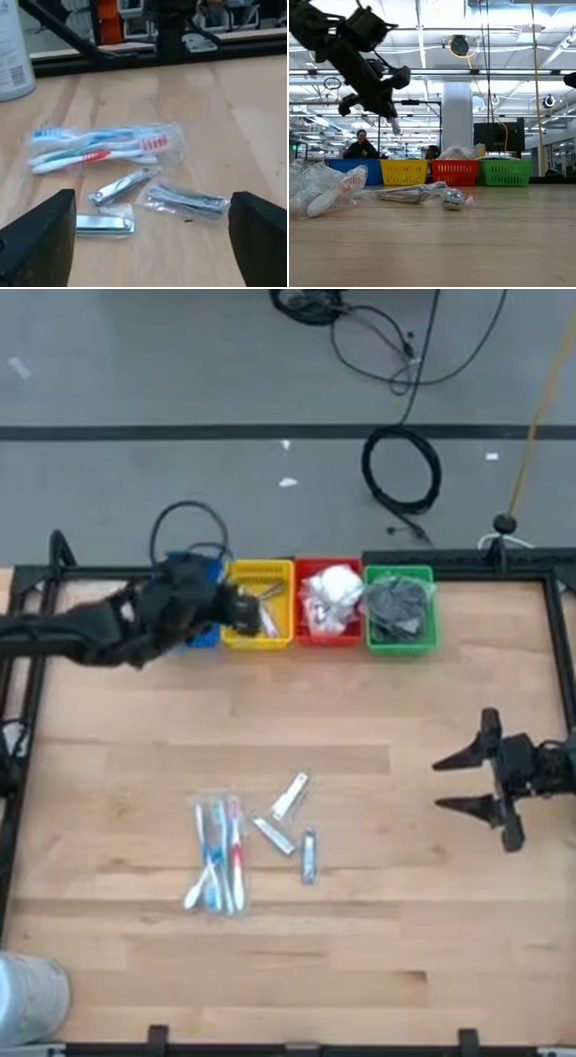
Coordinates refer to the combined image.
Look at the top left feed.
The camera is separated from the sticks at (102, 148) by 40.9 cm.
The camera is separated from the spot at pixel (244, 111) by 49.6 cm.
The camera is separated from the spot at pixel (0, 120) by 53.4 cm.
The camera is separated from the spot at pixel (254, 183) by 36.4 cm.
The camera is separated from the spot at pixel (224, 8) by 215.9 cm.
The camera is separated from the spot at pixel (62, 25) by 65.0 cm.
